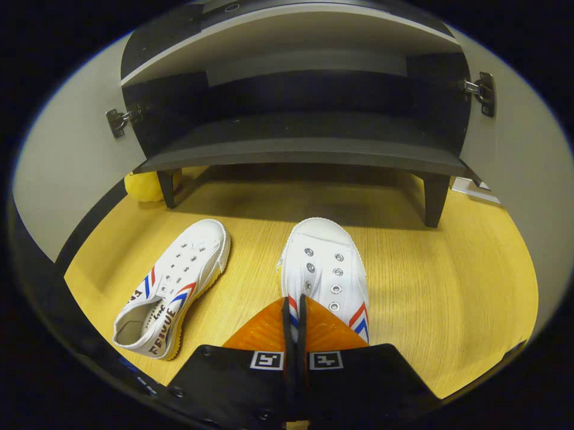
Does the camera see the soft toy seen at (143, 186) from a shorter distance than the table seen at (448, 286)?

No

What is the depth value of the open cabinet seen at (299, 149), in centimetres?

17.3

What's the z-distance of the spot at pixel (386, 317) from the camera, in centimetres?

14.2

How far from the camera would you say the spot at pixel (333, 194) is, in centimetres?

29.7

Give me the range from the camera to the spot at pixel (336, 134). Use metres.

0.201

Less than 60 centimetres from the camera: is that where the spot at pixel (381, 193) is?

Yes

